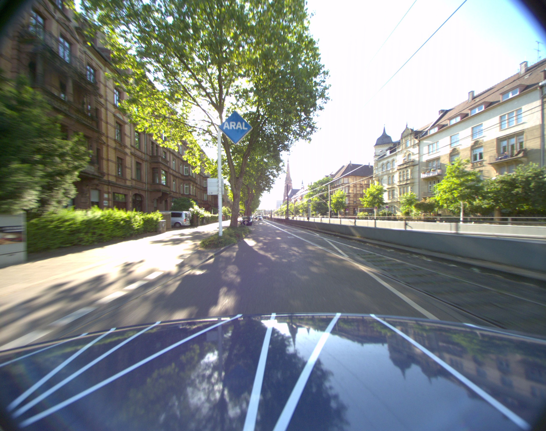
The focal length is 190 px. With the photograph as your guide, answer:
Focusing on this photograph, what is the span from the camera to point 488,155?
27.0m

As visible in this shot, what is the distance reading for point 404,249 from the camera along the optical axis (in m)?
7.79

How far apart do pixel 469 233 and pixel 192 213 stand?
2632 centimetres

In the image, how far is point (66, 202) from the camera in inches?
319

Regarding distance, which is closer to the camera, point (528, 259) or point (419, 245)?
point (528, 259)

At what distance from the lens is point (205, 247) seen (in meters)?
9.39

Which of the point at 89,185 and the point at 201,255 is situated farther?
the point at 89,185

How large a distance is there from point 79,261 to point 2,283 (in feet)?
6.86

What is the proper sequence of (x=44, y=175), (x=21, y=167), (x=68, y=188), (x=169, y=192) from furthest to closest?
(x=169, y=192)
(x=68, y=188)
(x=44, y=175)
(x=21, y=167)

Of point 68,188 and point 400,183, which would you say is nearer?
point 68,188

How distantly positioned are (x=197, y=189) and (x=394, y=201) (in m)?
47.3

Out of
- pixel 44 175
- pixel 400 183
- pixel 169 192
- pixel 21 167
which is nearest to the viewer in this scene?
pixel 21 167

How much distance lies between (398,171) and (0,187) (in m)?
51.8

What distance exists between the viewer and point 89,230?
28.8ft

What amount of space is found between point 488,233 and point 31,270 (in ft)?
68.9

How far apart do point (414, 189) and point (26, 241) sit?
164 feet

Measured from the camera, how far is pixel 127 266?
6.33 meters

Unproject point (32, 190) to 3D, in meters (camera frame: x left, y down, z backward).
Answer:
(7.40, -0.81, -5.88)

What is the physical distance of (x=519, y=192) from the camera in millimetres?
19183

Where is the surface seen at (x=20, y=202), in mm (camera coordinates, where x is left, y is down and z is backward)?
(7599, -462, -5752)

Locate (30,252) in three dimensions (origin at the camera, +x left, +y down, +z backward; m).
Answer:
(8.35, 1.18, -6.57)

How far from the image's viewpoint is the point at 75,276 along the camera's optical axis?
5279mm

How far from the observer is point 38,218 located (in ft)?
22.3
